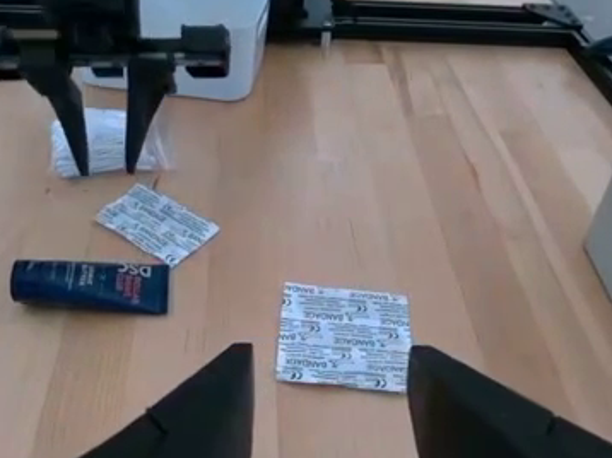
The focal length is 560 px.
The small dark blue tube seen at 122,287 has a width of 0.031 m.
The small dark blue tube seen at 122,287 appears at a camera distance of 0.382 m.
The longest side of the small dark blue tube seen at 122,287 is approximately 0.102 m.
